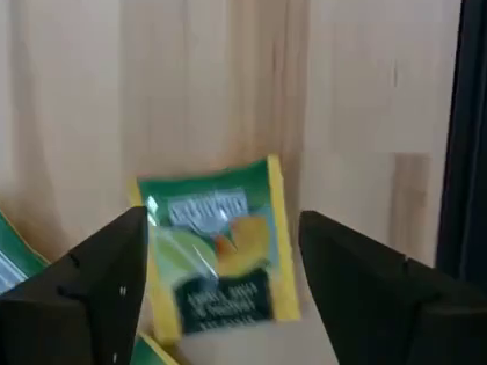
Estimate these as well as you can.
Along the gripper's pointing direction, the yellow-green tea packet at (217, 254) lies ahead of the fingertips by 5 cm.
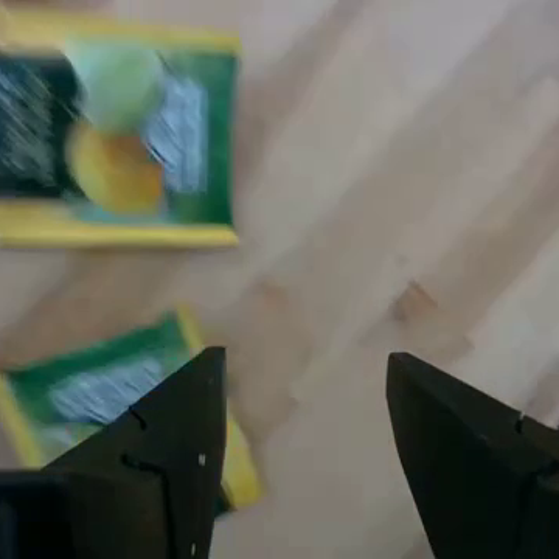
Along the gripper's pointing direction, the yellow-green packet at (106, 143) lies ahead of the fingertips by 7 cm.
